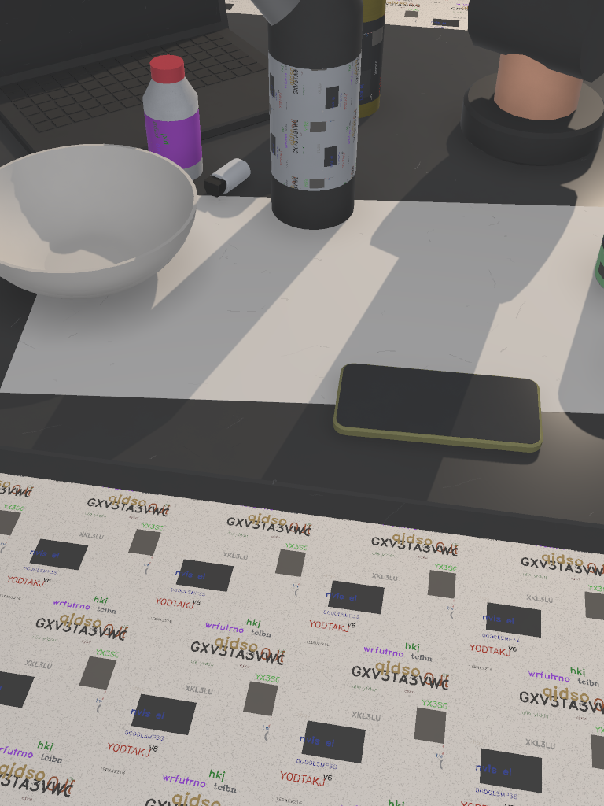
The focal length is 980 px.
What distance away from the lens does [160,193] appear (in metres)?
0.858

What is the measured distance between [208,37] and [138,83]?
0.135m

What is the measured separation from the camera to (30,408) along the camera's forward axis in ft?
2.332

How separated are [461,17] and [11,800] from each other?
264.6 cm

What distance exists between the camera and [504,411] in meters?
0.699

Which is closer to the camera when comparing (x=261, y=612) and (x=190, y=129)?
(x=190, y=129)

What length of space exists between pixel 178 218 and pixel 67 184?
0.375ft

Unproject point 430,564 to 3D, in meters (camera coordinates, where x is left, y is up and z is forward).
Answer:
(-0.205, -0.258, 1.563)

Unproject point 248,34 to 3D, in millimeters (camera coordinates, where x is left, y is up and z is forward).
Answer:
(64, 440, 1171)

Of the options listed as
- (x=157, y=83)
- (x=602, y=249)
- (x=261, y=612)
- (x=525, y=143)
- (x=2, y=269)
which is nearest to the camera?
(x=2, y=269)

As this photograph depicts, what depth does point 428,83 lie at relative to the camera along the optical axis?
108.0 centimetres

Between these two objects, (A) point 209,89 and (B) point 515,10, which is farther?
(A) point 209,89

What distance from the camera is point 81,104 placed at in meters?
1.016

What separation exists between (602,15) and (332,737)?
0.965 meters

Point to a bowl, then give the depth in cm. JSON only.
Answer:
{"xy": [91, 219], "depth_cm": 87.2}

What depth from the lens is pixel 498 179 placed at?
0.939 m

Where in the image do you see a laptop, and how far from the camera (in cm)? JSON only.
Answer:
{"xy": [106, 71], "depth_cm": 107.3}

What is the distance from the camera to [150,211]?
2.826 ft

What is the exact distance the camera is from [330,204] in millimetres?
861
